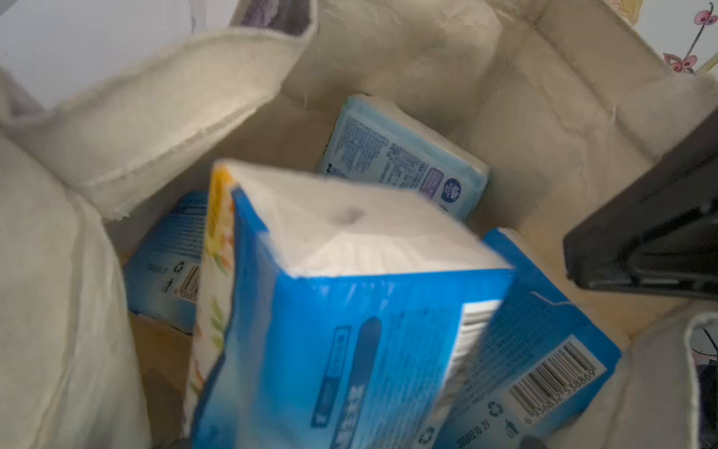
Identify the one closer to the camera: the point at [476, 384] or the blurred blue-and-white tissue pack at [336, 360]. the blurred blue-and-white tissue pack at [336, 360]
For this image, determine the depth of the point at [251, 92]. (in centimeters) 10.7 cm
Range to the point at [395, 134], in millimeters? 203 mm
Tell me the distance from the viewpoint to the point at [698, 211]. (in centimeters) 9.7 cm
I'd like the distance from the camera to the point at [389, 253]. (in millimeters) 101 mm
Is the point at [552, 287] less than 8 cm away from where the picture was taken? no
